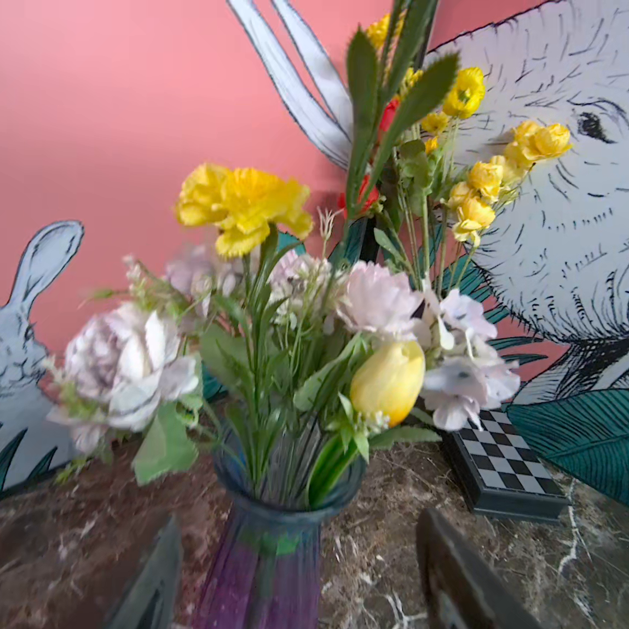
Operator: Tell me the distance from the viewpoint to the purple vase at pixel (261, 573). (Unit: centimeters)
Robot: 24.8
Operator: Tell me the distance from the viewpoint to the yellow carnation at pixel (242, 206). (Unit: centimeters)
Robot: 17.2
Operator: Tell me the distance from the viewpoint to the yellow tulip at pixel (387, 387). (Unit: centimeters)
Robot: 18.1
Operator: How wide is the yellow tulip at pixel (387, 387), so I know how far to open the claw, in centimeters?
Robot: 3.2
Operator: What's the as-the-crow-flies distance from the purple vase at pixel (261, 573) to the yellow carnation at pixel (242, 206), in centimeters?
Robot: 22.3
